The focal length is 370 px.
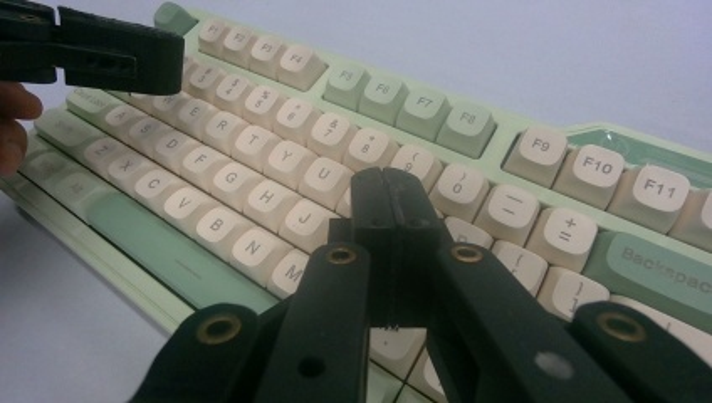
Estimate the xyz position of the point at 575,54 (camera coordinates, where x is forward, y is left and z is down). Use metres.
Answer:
(0.207, -0.126, -0.085)

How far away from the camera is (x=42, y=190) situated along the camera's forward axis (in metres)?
0.16

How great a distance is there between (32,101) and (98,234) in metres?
0.06

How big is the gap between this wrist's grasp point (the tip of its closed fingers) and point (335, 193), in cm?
3.2

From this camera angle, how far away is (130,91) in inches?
5.43

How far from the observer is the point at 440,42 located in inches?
8.85

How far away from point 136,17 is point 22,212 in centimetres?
17.6

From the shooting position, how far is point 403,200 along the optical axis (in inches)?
3.51

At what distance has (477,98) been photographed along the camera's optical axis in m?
0.20

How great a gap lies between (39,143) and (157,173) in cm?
7.2

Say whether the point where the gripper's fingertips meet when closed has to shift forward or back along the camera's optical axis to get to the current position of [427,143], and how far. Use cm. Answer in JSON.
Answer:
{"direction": "forward", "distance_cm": 3.4}

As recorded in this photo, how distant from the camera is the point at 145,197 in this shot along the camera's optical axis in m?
0.15

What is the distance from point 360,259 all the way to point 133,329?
0.12 metres

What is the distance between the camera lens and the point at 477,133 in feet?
0.45

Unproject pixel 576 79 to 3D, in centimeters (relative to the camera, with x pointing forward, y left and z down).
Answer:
(19.7, -12.1, -6.7)

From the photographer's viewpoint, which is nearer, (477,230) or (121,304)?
(477,230)

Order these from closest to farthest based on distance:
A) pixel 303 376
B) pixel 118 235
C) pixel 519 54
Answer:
pixel 303 376 → pixel 118 235 → pixel 519 54

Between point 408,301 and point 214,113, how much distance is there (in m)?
0.13

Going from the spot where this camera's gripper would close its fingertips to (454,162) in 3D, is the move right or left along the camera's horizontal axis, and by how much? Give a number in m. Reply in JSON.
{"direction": "right", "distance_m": 0.029}

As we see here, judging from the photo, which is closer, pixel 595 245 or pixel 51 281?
pixel 595 245

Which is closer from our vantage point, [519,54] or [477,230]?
[477,230]

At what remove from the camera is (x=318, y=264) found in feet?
0.23

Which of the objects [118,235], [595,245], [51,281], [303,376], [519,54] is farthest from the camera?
[519,54]

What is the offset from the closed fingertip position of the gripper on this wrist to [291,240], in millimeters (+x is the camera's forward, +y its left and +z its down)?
(21, 32, 6)

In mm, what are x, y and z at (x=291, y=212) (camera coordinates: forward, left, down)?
(135, 23, 4)

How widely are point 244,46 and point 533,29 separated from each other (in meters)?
0.17

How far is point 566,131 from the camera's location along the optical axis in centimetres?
14.2
